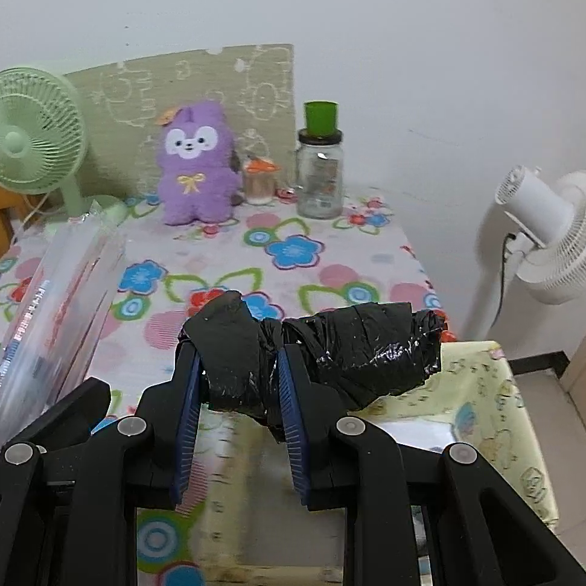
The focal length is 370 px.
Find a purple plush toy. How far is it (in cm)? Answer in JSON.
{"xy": [197, 184], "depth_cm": 59.2}
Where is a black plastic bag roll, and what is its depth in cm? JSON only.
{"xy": [368, 350], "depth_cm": 12.1}
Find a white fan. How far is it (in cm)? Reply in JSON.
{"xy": [556, 253], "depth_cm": 50.4}
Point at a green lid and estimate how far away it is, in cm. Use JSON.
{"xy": [321, 114], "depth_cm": 51.5}
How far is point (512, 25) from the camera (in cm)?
46.9
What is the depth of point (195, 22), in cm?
55.8
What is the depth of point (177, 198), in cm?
60.2
